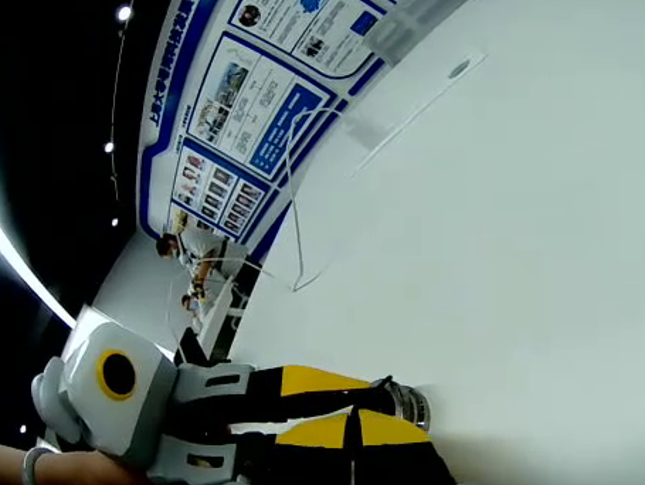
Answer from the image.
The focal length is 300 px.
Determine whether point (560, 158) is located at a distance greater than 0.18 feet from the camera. Yes.
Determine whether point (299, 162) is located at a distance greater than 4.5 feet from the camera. Yes.
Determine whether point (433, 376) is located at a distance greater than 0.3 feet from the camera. Yes.
